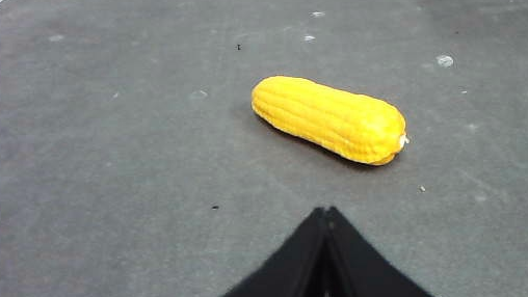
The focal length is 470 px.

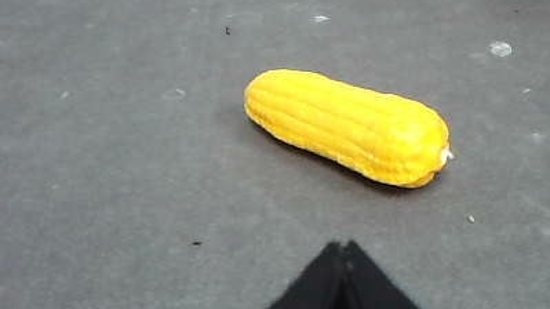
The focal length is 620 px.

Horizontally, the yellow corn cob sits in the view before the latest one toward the right.
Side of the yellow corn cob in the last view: right.
